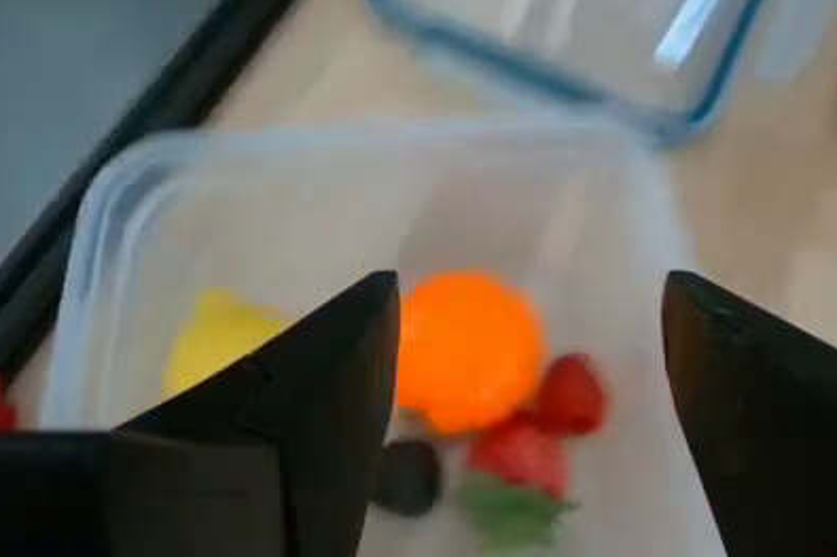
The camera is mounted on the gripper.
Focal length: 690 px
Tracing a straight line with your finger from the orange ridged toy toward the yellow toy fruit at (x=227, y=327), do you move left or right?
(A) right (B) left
(B) left
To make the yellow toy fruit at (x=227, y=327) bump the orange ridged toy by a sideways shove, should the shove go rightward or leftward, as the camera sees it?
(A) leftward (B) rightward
(B) rightward
